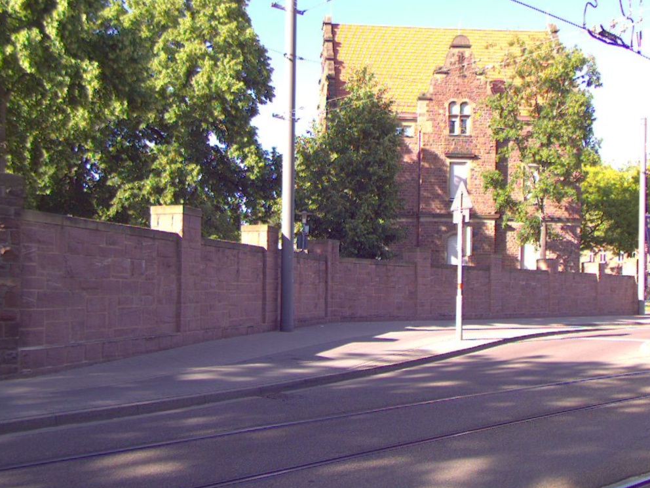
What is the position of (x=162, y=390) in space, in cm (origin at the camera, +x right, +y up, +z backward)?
(-208, -179, -806)

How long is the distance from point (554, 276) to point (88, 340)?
26126 millimetres

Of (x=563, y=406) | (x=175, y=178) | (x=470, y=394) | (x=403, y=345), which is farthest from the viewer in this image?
(x=175, y=178)

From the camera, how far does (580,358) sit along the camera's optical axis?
1333cm

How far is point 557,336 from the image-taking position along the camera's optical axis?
18.5m

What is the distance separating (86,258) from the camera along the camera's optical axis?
10.3m

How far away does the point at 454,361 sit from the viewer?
41.3 ft

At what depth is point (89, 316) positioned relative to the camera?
10.3 meters

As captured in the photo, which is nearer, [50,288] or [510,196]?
[50,288]

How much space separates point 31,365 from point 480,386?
6.59 metres

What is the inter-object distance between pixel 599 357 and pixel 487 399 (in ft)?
19.6

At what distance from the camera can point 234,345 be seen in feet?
41.0

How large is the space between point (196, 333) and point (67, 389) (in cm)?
579

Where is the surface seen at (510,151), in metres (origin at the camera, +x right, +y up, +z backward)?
(12.69, 6.00, -45.39)

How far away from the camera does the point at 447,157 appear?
44.4 metres

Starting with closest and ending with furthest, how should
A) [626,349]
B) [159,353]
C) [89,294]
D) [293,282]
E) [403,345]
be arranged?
[89,294]
[159,353]
[403,345]
[626,349]
[293,282]

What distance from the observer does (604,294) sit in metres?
35.4

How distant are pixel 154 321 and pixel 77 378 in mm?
3459

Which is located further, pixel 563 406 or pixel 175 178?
pixel 175 178

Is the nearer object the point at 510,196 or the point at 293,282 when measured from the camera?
the point at 293,282

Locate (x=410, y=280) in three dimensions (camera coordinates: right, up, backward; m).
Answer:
(3.19, -1.34, -24.46)

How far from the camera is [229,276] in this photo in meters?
15.1

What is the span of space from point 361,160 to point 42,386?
19.6 meters
